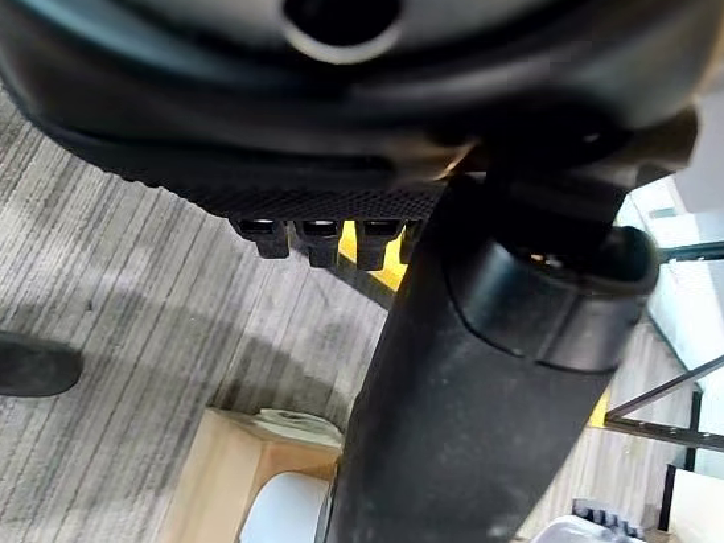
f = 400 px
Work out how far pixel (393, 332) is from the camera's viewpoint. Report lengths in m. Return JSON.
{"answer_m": 0.076}
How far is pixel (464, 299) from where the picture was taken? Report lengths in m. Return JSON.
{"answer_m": 0.064}
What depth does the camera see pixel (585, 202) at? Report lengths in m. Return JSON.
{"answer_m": 0.063}
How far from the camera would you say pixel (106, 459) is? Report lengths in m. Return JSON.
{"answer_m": 0.458}
